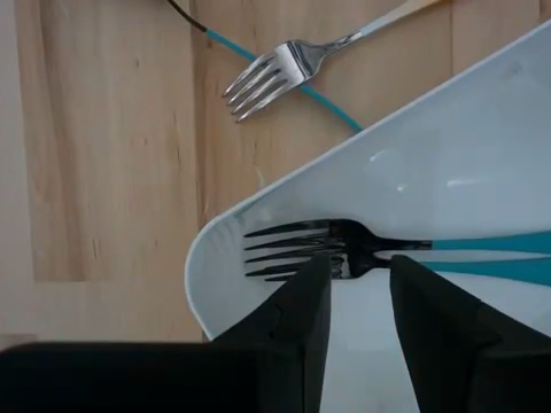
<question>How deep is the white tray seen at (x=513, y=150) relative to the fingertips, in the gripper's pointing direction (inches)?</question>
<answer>4.2 in.</answer>
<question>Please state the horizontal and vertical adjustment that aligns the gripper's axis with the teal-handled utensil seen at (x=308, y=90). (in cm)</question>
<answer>2.3 cm to the left; 4.8 cm up.</answer>
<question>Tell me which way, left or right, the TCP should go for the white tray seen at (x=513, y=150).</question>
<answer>Right.</answer>
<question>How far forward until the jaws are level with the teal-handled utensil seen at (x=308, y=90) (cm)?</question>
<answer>11.1 cm.</answer>
